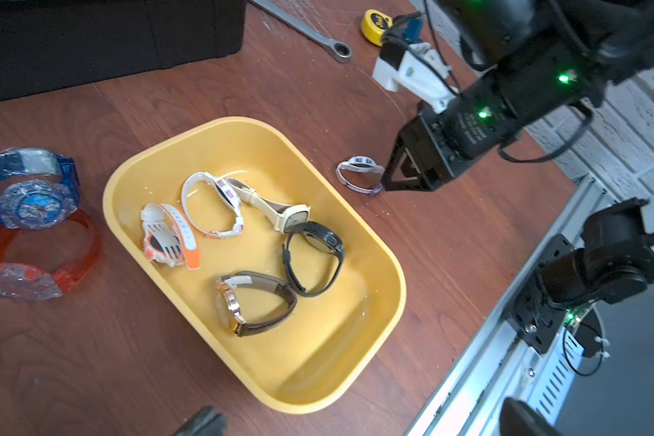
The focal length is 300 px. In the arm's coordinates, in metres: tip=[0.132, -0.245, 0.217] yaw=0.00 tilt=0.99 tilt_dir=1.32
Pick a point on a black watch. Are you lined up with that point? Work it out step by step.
Black watch: at (316, 233)
Spot straight below the gripper: (296, 405)
Gap right in the picture: about 0.008 m
Gap up in the picture: about 0.143 m
Picture right, in the arm's axes = (cos(yaw), sin(yaw)) = (cos(0.00), sin(0.00)) = (1.000, 0.000)
Picture up, in the arm's axes = (-sin(yaw), cos(yaw)) = (0.000, 1.000)
Move = gap right * picture right + gap up * picture up = 0.008 * (1.000, 0.000) + 0.143 * (0.000, 1.000) = (0.008, 0.143) m
Goal = tip + move = (0.132, -0.245) + (0.008, 0.143) = (0.140, -0.102) m
Length of the move = sqrt(0.008^2 + 0.143^2) = 0.143 m
Lined up (within 0.02 m)? 0.143 >= 0.02, so no
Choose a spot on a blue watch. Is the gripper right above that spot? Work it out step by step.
Blue watch: at (36, 203)
Spot straight below the gripper: (296, 405)
Gap right in the picture: about -0.204 m
Gap up in the picture: about 0.126 m
Picture right, in the arm's axes = (cos(yaw), sin(yaw)) = (cos(0.00), sin(0.00)) = (1.000, 0.000)
Picture up, in the arm's axes = (-sin(yaw), cos(yaw)) = (0.000, 1.000)
Move = gap right * picture right + gap up * picture up = -0.204 * (1.000, 0.000) + 0.126 * (0.000, 1.000) = (-0.204, 0.126) m
Goal = tip + move = (0.132, -0.245) + (-0.204, 0.126) = (-0.072, -0.119) m
Length of the move = sqrt((-0.204)^2 + 0.126^2) = 0.240 m
Lined up (within 0.02 m)? 0.240 >= 0.02, so no
